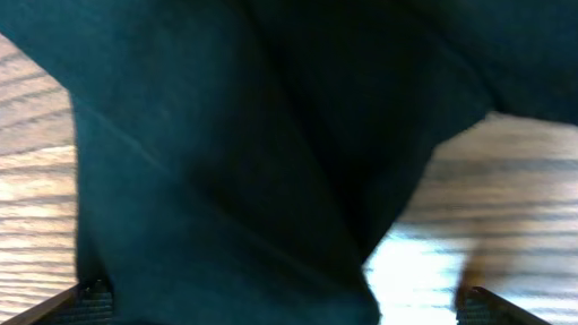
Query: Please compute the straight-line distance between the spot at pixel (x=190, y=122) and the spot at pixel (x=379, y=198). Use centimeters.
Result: 5
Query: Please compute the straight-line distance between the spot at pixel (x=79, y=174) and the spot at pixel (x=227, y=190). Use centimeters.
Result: 4
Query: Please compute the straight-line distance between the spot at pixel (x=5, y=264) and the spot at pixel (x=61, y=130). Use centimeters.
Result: 6
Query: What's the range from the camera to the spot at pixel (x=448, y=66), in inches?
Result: 3
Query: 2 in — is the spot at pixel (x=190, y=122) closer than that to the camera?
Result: Nope.
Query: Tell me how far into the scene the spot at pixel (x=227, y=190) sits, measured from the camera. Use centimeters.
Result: 9
